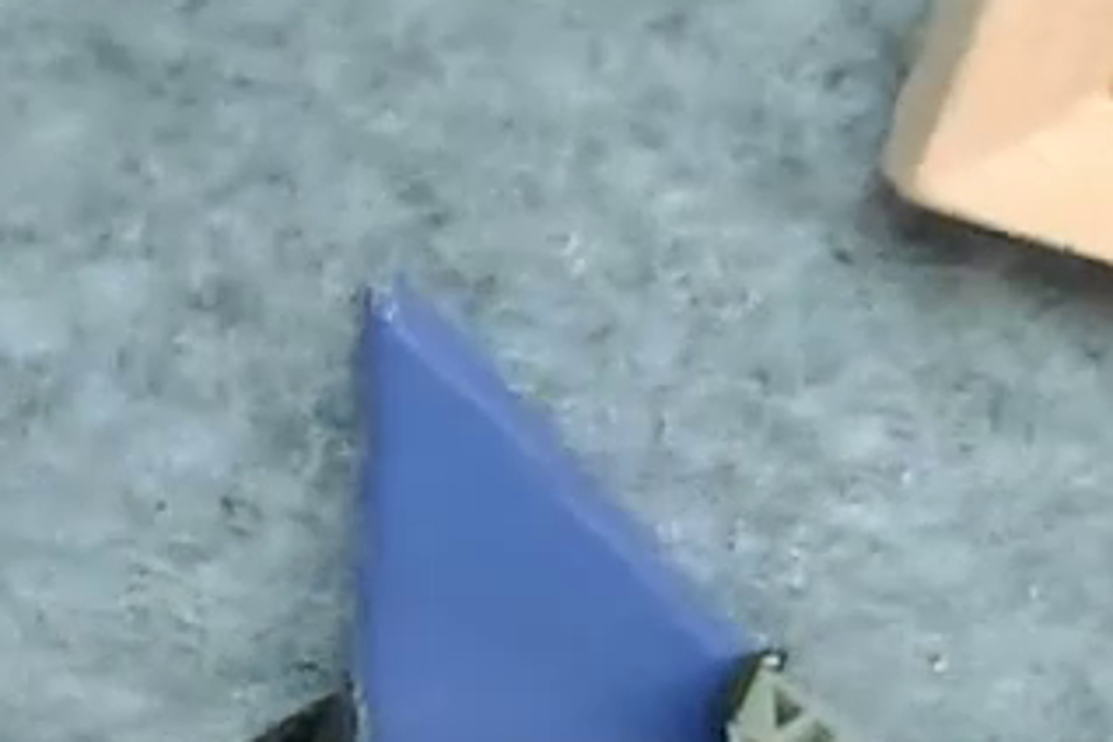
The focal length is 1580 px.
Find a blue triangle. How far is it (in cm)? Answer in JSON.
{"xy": [505, 596], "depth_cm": 12.0}
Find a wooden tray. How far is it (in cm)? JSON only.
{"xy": [1041, 26], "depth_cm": 9.7}
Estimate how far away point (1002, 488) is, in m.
0.122
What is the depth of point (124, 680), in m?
0.132
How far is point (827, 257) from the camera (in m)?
0.114
